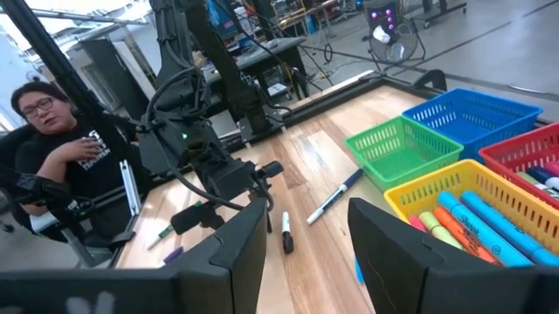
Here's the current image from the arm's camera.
[request] Which side of the gripper, left or right, faces toward the marker located at (355, 175) in the camera image?
[reply] right
[request] After the wrist spins the camera 180 degrees about its viewing axis, where does the yellow bin located at (466, 175) appear, left or right?
[reply] left
